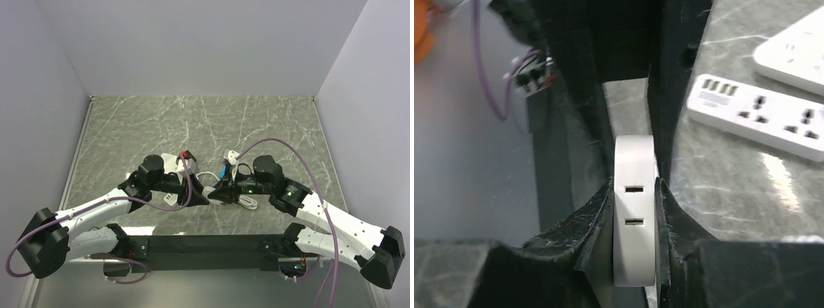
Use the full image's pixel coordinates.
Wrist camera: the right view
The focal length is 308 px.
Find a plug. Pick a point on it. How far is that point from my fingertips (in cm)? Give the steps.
Where the fingertips would meet: pixel (636, 185), depth ≈ 14.9 cm
Plug: pixel (635, 247), depth ≈ 11.9 cm
Ahead = object depth - fingertip depth = 11.9 - 14.9 = -3.0 cm
Right of the fingertips ≈ 0.1 cm
Down from the fingertips ≈ 2.0 cm
Distance = √(ahead² + right² + down²) = √((-3.0)² + 0.1² + 2.0²) = 3.6 cm
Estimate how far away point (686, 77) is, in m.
0.139
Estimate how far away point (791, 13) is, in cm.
38.8
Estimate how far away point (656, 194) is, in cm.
12.5
